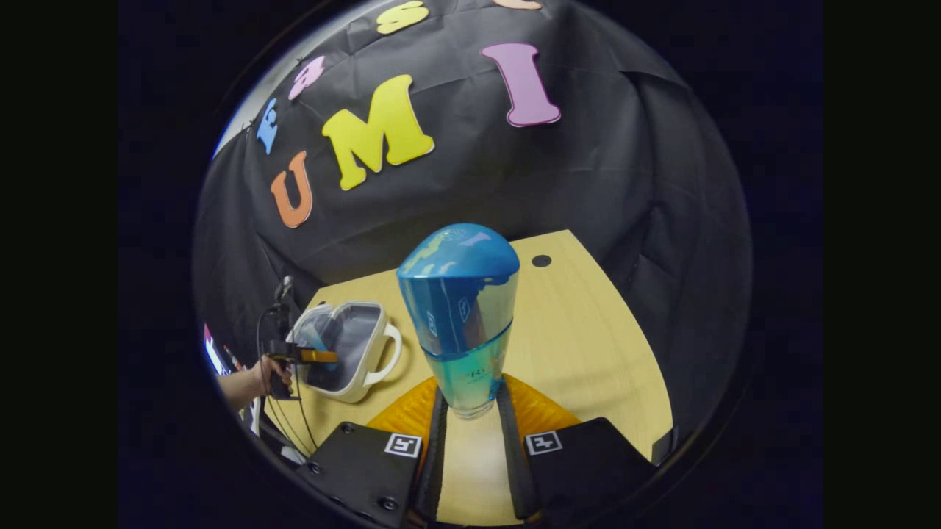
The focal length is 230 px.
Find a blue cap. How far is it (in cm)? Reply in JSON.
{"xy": [459, 272], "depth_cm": 6.2}
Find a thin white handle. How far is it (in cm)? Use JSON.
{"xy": [373, 375], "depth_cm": 39.6}
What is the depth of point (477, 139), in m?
0.529
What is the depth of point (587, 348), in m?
0.367
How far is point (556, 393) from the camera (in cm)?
31.4
